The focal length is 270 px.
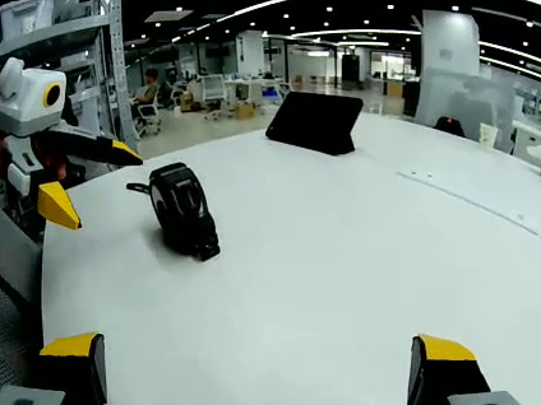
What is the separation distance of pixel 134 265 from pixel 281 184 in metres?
0.256

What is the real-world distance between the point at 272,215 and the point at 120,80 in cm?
83.0

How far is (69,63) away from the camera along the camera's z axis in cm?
130.7

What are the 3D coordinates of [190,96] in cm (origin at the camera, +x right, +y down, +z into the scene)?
(-139.8, -189.5, 437.8)

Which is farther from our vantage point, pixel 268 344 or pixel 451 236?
pixel 451 236

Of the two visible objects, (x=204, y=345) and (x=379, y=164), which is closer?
(x=204, y=345)

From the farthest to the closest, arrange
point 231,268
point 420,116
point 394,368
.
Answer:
1. point 420,116
2. point 231,268
3. point 394,368

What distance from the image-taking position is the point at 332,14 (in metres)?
4.453

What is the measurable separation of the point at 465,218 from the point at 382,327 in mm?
257

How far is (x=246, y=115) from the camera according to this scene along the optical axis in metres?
4.031

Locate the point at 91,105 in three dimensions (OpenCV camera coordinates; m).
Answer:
(-0.724, -0.402, 0.871)

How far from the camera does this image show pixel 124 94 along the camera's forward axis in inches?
32.17

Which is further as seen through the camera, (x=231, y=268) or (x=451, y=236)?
(x=451, y=236)

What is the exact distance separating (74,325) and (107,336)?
4.2 centimetres

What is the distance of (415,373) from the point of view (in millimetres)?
83

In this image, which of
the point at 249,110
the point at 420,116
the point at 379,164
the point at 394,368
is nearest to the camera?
the point at 394,368

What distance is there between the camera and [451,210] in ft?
1.146

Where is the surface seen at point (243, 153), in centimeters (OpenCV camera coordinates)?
(-5.9, -10.6, 57.3)

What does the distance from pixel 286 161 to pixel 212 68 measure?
5.331 m

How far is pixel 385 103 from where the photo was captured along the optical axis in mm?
4724

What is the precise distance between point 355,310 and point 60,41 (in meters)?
1.237

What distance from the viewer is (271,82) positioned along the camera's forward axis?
4.579 m

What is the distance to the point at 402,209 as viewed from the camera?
0.355 metres
